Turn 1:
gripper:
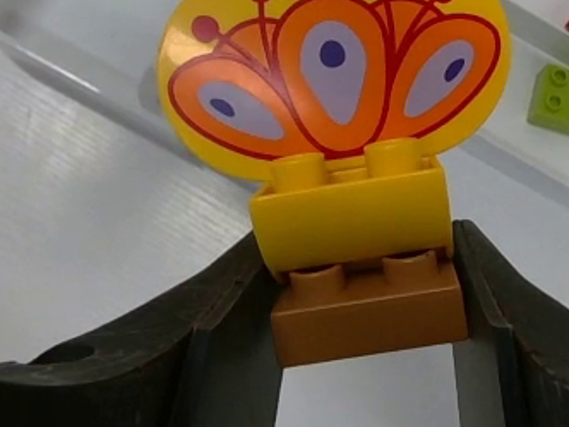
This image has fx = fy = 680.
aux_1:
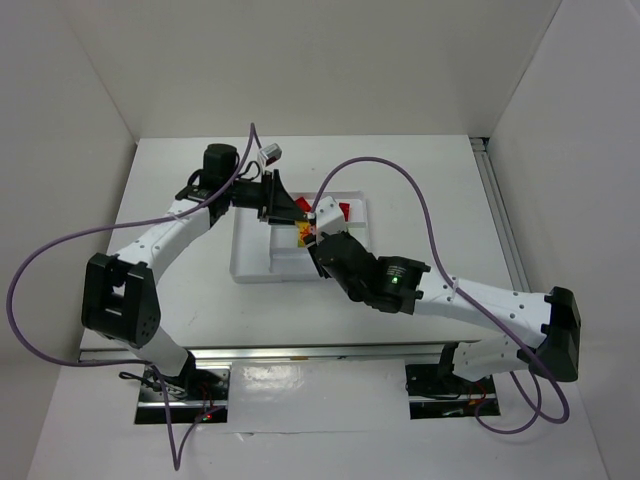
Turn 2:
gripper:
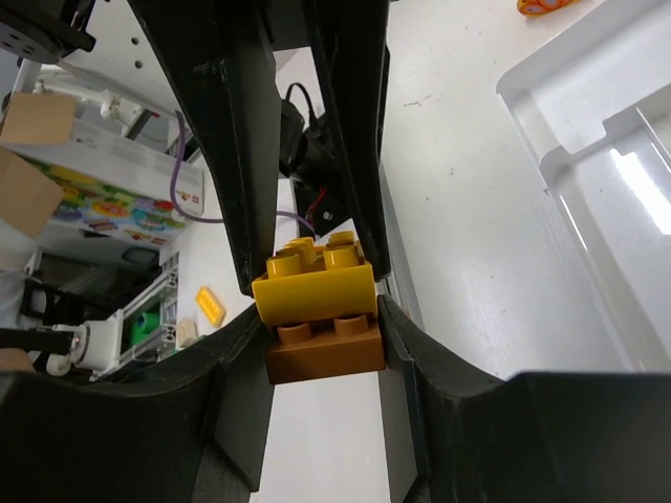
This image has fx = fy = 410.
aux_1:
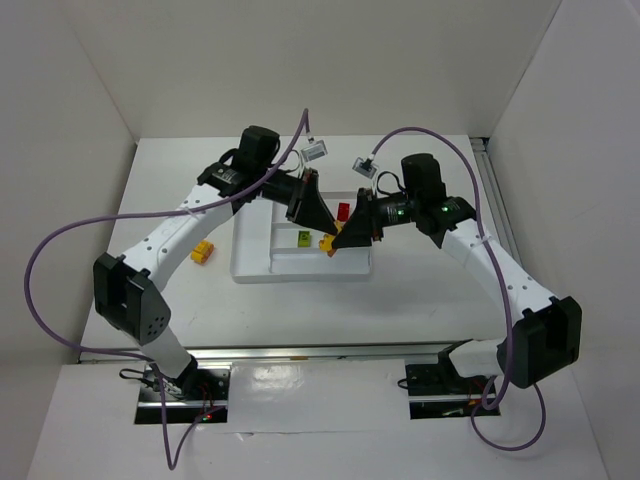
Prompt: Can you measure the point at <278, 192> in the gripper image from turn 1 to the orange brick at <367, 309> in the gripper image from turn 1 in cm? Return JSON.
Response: {"answer_cm": 2.4}

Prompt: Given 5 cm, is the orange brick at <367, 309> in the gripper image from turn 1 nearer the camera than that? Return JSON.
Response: {"answer": false}

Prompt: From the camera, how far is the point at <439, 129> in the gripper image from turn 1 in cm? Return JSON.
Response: {"answer_cm": 12.1}

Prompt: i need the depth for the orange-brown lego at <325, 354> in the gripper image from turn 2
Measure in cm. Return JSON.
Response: {"answer_cm": 10.9}

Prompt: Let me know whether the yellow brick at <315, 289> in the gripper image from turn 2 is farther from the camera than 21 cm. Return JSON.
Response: {"answer": false}

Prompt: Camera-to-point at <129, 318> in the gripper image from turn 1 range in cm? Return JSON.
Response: {"answer_cm": 9.8}

